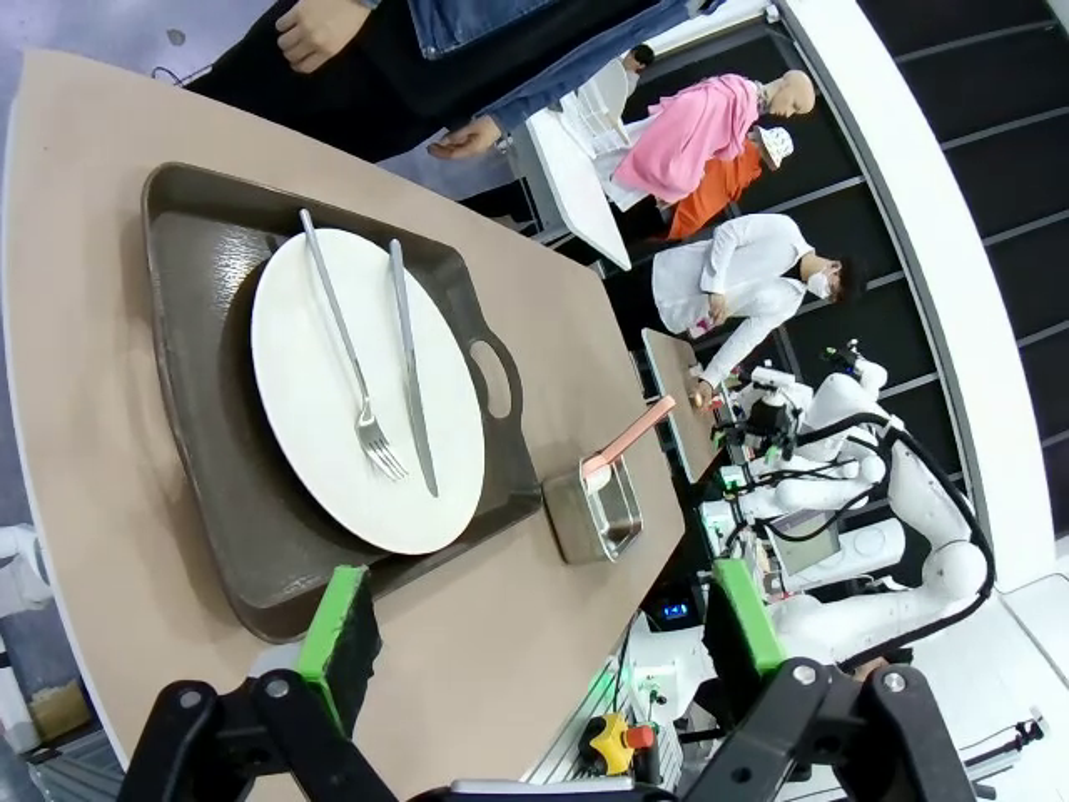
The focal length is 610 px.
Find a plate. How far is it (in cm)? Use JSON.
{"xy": [306, 380], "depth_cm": 38.0}
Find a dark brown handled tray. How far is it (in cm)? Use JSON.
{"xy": [217, 226], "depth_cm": 36.0}
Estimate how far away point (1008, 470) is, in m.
3.630
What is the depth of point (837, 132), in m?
4.329
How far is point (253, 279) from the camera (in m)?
0.379
